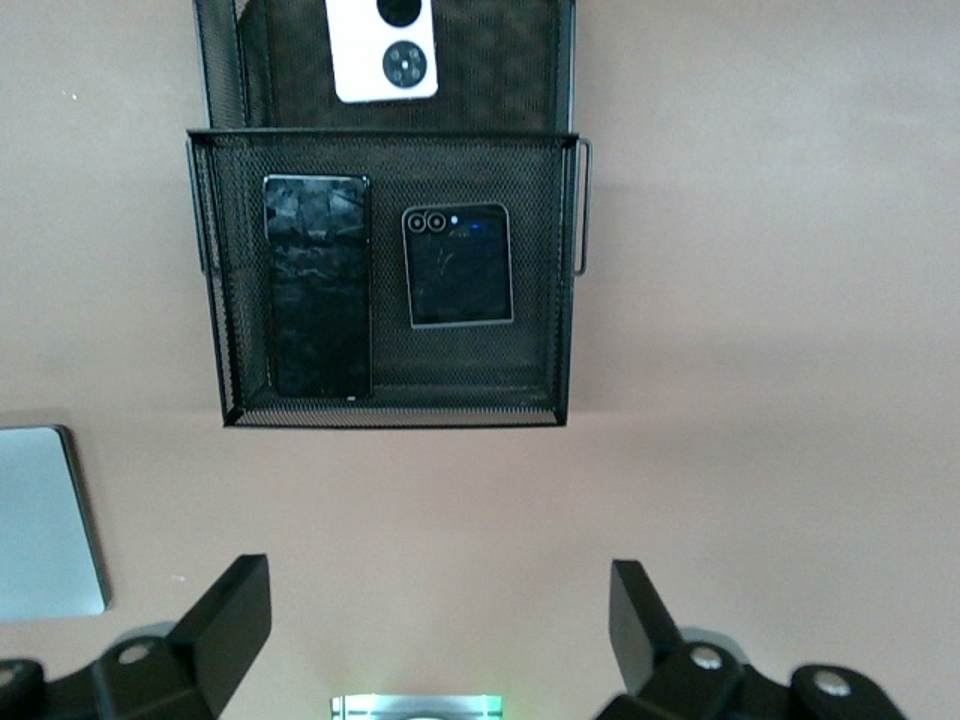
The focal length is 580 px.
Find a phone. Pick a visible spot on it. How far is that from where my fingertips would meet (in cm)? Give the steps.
Where the fingertips would meet: at (445, 573), depth ≈ 16.4 cm
Phone: at (315, 213), depth ≈ 38.8 cm
Forward = object depth - fingertip depth = 38.8 - 16.4 = 22.4 cm
Right of the fingertips ≈ -10.2 cm
Down from the fingertips ≈ -15.9 cm
Total distance = √(forward² + right² + down²) = √(22.4² + (-10.2)² + (-15.9)²) = 29.3 cm
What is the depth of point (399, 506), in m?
0.596
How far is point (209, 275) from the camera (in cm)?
38.8
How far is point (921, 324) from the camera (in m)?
0.561
